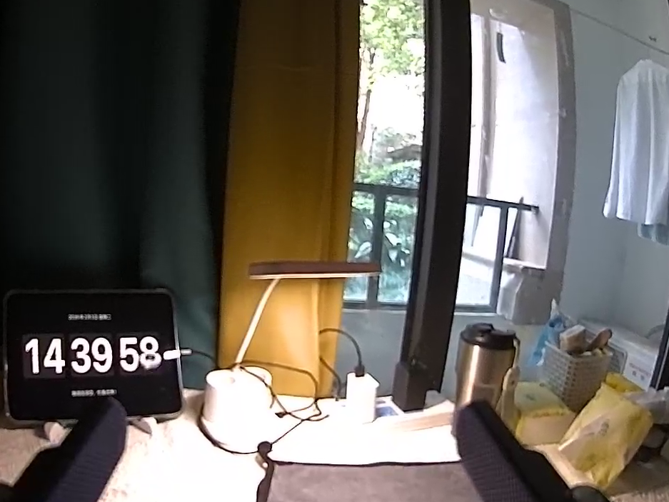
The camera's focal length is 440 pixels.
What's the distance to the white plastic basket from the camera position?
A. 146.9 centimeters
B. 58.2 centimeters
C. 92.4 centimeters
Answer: B.
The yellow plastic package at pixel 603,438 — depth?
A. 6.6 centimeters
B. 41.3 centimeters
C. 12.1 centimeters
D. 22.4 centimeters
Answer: B.
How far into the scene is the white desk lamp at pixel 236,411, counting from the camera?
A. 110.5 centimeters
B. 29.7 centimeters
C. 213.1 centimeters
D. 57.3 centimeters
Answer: D.
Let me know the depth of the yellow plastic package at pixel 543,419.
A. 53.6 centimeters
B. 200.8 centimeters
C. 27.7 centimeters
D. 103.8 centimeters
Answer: A.
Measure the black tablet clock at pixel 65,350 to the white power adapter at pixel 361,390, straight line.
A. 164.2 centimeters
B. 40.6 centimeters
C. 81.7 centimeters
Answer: B.
